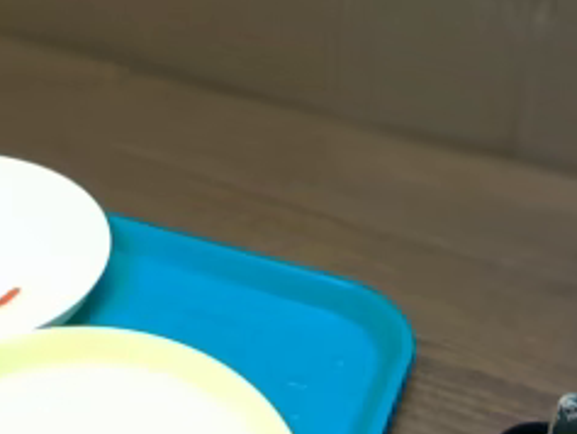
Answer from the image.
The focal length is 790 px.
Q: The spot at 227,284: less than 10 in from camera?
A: no
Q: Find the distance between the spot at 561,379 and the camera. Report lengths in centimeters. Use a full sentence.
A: The distance from the camera to the spot at 561,379 is 41.8 cm.
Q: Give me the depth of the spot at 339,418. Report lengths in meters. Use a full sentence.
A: Measured from the camera, the spot at 339,418 is 0.372 m away.
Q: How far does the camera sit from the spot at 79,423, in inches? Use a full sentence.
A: The spot at 79,423 has a depth from the camera of 13.6 in.
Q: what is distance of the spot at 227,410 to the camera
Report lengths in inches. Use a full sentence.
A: Looking through the camera, the spot at 227,410 is about 14.0 in away.
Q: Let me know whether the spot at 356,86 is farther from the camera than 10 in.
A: yes
